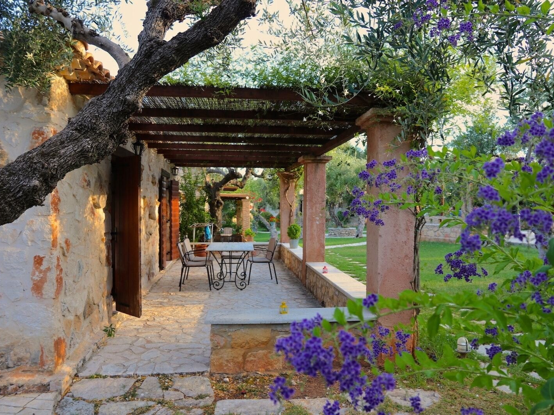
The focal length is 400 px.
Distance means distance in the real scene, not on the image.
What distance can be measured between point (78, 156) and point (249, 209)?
1598 centimetres

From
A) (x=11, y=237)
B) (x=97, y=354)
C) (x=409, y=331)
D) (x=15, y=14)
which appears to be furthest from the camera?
(x=97, y=354)

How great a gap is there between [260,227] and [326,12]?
79.9 feet

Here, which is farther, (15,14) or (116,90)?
(15,14)

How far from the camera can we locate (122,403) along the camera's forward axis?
9.72ft

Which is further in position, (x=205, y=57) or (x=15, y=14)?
(x=205, y=57)

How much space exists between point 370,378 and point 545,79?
8.13 feet

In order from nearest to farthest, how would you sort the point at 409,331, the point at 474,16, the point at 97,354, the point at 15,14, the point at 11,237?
the point at 409,331 → the point at 474,16 → the point at 15,14 → the point at 11,237 → the point at 97,354

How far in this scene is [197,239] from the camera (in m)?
12.8

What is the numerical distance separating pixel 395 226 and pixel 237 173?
972cm

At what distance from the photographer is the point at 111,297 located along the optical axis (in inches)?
193

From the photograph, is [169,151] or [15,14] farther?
[169,151]

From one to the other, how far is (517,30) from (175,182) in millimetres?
8307

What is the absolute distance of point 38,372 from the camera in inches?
127

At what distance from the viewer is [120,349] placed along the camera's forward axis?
4073 millimetres

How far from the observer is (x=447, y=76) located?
7.57ft

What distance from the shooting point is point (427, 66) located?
2.36m

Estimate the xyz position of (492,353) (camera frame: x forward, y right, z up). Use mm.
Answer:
(1306, 711, -482)

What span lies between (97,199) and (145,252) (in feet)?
8.10

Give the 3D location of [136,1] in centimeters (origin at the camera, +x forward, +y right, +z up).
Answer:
(329, -114, 168)

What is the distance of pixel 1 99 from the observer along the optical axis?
319 centimetres

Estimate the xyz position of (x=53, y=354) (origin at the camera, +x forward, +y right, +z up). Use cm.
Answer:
(327, -180, -118)

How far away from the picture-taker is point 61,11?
108 inches
